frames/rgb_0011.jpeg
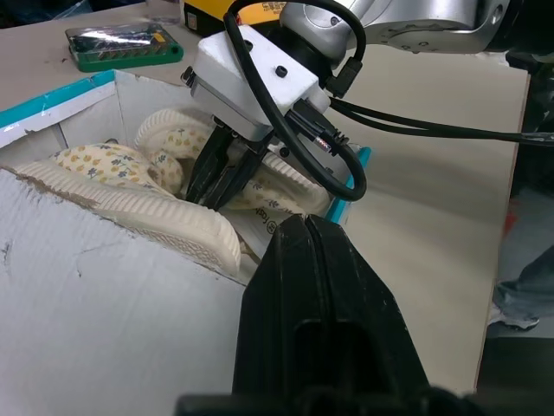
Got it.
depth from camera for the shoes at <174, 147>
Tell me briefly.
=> 23.3 centimetres.
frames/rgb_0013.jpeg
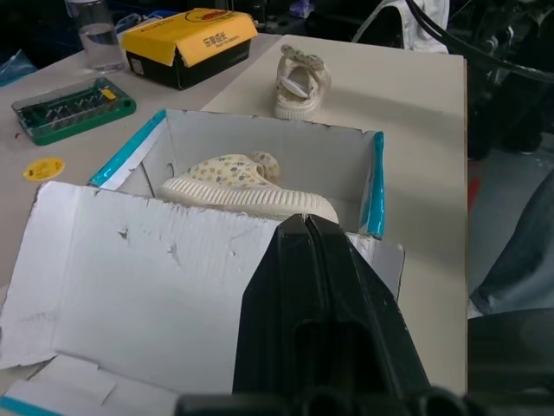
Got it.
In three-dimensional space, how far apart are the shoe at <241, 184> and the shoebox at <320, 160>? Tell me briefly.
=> Somewhere around 9.0 centimetres.
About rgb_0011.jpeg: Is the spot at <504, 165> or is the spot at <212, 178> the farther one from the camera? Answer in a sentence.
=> The spot at <504, 165> is more distant.
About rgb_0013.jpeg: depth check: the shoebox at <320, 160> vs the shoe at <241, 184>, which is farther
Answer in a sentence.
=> The shoebox is deeper.
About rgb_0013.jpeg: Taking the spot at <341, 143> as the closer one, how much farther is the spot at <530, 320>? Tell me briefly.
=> Looks like 8.3 centimetres.
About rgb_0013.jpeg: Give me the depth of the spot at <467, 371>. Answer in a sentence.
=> The camera is 24.0 centimetres from the spot at <467, 371>.
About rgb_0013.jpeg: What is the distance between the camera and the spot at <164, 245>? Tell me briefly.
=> Looks like 22.5 centimetres.
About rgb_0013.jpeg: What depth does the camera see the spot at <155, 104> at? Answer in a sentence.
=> I'd estimate 52.2 centimetres.
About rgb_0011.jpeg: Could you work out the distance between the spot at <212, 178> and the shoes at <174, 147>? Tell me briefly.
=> Around 3.8 centimetres.
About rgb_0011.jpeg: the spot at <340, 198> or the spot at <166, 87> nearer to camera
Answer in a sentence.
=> The spot at <340, 198> is closest.
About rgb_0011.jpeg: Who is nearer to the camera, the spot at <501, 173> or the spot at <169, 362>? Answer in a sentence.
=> The spot at <169, 362> is nearer.
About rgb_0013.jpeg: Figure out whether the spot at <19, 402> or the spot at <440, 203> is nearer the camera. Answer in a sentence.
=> It looks like the spot at <19, 402> is nearer.
